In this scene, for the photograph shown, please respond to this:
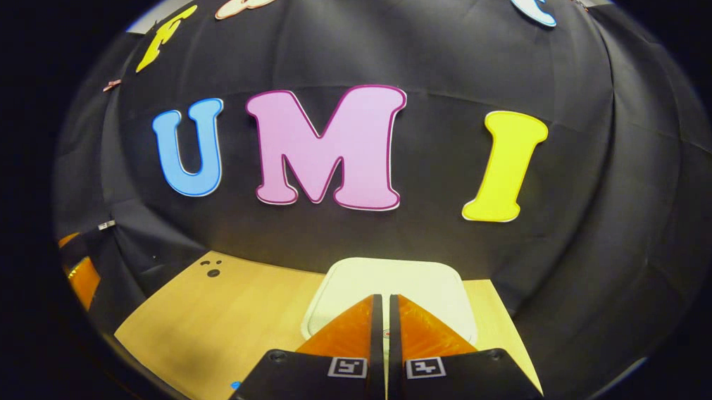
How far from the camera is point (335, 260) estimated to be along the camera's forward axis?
627mm

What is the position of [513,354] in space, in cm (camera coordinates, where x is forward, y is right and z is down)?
(30.2, 34.4, 41.2)

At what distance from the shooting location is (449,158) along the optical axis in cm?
41.7

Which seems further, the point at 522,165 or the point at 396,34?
the point at 522,165

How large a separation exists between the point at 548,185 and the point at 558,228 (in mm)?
170

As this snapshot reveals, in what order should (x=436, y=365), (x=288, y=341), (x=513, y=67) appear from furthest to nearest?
(x=288, y=341) > (x=513, y=67) > (x=436, y=365)

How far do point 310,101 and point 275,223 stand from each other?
0.36 metres

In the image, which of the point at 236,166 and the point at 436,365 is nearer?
the point at 436,365

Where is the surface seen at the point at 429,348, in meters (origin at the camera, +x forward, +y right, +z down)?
(0.078, 0.030, 0.077)

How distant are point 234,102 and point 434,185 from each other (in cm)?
50.3

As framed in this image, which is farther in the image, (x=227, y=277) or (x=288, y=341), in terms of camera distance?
(x=227, y=277)

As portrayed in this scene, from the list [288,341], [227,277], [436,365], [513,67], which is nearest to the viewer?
[436,365]

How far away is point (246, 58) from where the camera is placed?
37.7 cm

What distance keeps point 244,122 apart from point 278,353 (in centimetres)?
51.2

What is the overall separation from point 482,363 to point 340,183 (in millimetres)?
449

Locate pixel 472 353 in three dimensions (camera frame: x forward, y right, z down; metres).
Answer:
(0.062, 0.044, 0.071)

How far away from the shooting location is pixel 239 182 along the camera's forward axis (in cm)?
52.0

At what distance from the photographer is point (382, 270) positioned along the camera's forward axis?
33.0 cm

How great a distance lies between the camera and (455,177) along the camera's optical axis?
435 mm

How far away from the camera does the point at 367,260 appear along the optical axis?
1.155ft

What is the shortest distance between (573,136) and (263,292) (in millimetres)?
976

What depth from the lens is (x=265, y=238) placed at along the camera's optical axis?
62.7 centimetres

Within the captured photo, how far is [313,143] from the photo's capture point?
446 mm
